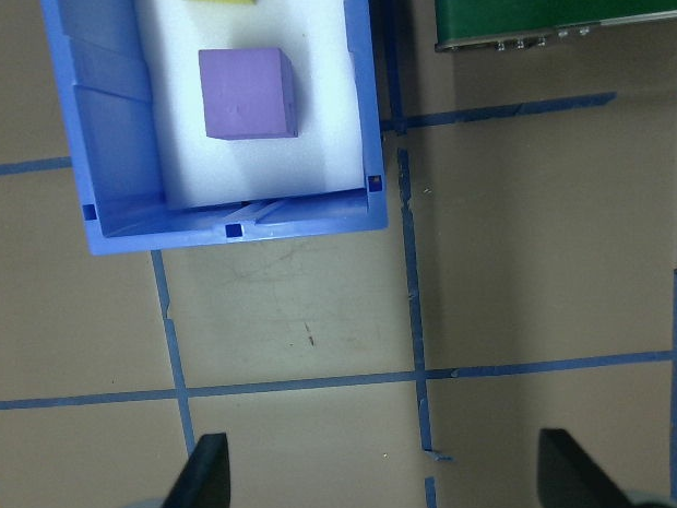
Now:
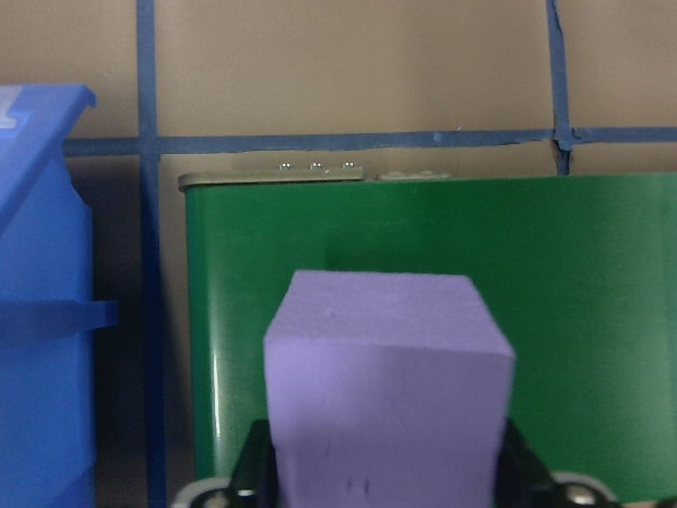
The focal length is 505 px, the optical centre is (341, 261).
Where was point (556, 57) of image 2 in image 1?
out of view
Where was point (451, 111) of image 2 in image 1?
out of view
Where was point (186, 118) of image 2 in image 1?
out of view
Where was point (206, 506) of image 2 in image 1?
on the gripper
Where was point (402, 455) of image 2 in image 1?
out of view
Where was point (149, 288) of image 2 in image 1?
out of view
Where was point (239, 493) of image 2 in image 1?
on the gripper
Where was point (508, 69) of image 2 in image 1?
out of view
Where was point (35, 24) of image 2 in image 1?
out of view
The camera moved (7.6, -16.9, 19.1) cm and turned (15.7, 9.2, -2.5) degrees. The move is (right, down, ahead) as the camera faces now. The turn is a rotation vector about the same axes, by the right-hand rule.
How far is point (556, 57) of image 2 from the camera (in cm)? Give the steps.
Match in image 1: out of view, so can't triangulate
Estimated depth ≈ 30.9 cm
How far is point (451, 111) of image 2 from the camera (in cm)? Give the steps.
Match in image 1: out of view, so can't triangulate
Estimated depth ≈ 30.2 cm
